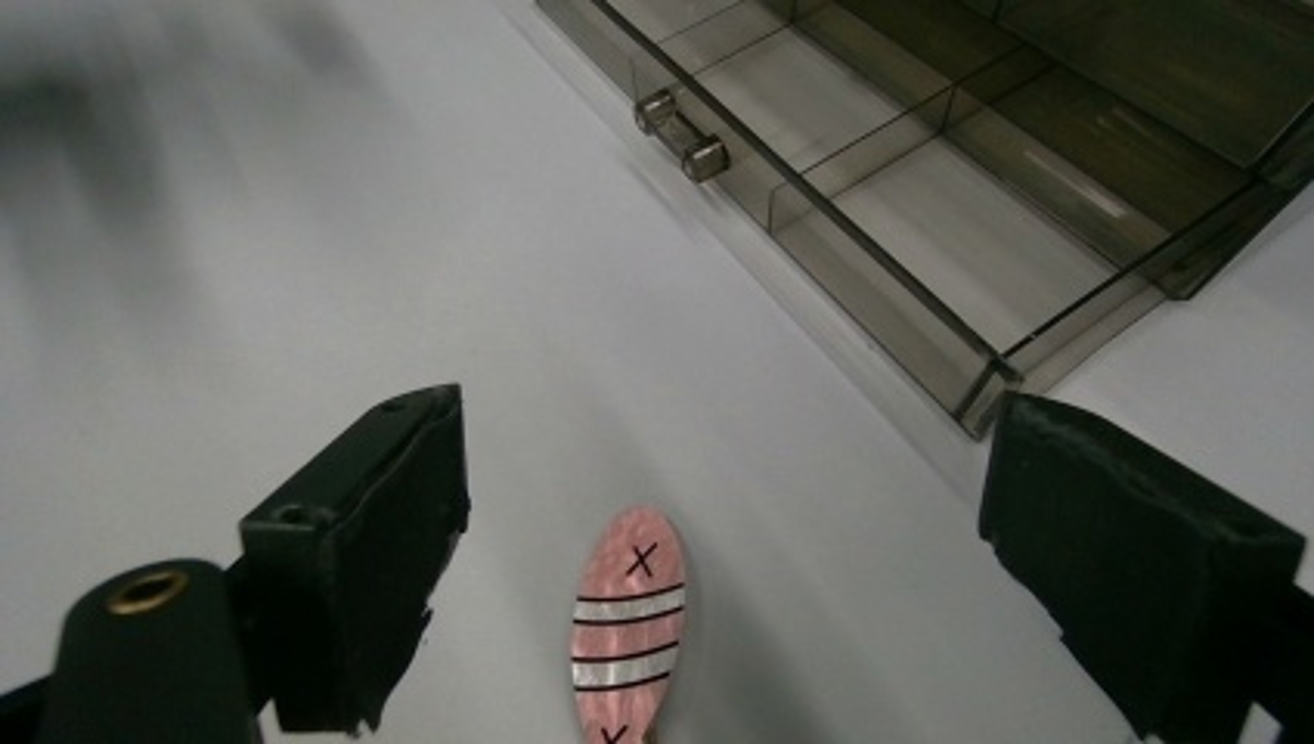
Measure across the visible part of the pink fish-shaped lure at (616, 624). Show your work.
Real span ~ 2.2 cm
Opposite edges: (574, 620), (678, 631)
Span in the image = sqrt((678 - 574)**2 + (631 - 620)**2) = 105 px
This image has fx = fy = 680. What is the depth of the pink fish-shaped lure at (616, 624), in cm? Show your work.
Depth = focal length * real span / span in the image = 680 * 2.2 / 105 = 14.2 cm
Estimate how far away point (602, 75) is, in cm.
23.6
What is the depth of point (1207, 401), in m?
0.16
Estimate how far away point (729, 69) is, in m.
0.23
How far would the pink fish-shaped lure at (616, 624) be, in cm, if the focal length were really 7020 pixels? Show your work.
Depth = focal length * real span / span in the image = 7020 * 2.2 / 105 = 147.1 cm
